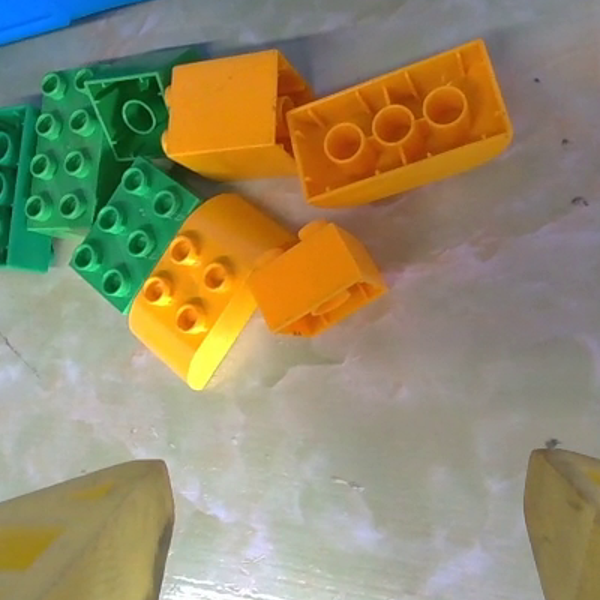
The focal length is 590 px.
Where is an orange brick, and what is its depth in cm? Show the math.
Pixel: (231, 102)
Edges: (237, 56), (237, 179)
Span in pixels = 179 − 56 = 123 px
True span ≈ 4.2 cm
Depth = focal length × true span / span in pixels = 590 × 4.2 / 123 = 20.1 cm
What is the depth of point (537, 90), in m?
0.185
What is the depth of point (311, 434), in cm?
19.1
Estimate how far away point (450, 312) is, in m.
0.183
